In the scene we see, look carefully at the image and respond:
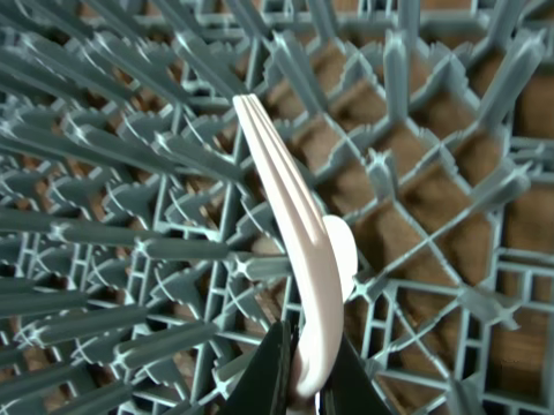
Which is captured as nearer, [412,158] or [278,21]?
[412,158]

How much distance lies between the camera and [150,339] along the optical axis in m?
0.195

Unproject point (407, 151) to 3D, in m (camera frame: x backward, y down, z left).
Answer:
(-0.236, -0.036, -0.085)

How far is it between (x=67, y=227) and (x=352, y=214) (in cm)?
15.4

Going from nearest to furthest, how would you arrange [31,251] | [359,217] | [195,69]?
[195,69] → [359,217] → [31,251]

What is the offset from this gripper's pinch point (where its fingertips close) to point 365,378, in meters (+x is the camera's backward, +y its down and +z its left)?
(0.031, -0.004, -0.008)

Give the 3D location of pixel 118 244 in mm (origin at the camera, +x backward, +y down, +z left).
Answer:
(-229, 22, 93)

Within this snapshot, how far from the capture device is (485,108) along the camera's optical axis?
18.8cm

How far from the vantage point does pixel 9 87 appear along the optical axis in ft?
1.069

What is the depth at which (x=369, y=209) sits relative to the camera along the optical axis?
8.95 inches

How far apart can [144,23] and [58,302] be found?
0.217m

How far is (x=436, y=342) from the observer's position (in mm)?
214

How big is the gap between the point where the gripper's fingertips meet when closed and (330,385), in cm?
3.3

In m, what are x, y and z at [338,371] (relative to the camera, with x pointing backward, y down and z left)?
(-0.066, 0.029, -0.011)

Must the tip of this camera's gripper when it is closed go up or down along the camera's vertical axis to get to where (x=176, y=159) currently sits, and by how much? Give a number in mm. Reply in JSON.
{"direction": "up", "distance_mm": 59}

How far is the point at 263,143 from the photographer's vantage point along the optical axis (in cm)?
8.6

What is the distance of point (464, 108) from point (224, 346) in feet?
0.709

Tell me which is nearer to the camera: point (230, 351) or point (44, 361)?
point (230, 351)

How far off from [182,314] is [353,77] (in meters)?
0.198

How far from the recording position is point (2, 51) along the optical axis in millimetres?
252

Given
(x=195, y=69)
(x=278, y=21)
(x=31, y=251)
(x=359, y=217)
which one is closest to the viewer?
(x=195, y=69)

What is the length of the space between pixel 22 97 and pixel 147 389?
0.850ft

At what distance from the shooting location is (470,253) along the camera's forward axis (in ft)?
0.704

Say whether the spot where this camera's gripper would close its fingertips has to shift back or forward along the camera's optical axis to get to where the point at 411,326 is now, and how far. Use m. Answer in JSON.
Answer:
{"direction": "forward", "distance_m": 0.102}

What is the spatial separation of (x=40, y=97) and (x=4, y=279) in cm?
15.2

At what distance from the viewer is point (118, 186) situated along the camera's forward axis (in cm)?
27.7

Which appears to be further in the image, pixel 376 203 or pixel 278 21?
pixel 278 21
